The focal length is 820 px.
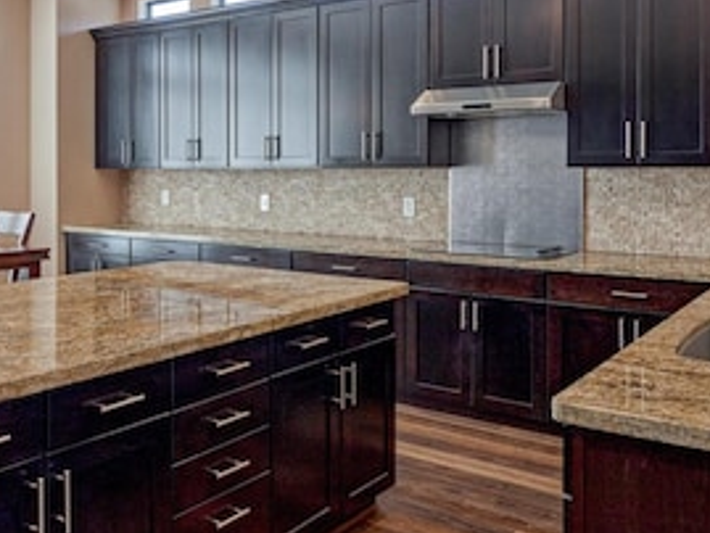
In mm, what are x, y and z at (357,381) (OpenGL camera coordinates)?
(-10, -407, -3094)

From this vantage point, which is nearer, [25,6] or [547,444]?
[547,444]

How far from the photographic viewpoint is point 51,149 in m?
6.10

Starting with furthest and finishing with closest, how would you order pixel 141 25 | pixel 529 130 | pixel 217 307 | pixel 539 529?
pixel 141 25 > pixel 529 130 > pixel 539 529 > pixel 217 307

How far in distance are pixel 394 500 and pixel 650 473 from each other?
1.99 m

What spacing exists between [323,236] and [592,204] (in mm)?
1711

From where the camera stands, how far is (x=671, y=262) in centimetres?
428

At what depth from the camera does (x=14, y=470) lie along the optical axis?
178 centimetres

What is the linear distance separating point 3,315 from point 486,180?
324 centimetres

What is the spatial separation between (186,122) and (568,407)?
184 inches

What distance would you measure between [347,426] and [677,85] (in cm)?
237

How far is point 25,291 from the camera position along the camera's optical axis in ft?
9.12

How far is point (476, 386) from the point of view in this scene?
178 inches

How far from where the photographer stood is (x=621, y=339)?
410 cm

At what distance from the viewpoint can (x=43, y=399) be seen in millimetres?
1835

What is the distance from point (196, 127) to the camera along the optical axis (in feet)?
19.0

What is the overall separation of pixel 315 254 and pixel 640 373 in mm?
3118

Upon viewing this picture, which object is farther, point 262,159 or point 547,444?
point 262,159

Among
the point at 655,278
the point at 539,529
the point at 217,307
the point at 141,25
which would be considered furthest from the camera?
the point at 141,25

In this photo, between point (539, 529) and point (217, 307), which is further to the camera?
point (539, 529)

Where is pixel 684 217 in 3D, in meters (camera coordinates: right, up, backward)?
(1.63, 0.27, -4.50)

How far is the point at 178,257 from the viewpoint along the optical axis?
18.1ft

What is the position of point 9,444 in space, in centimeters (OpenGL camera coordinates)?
(-76, -39, -176)
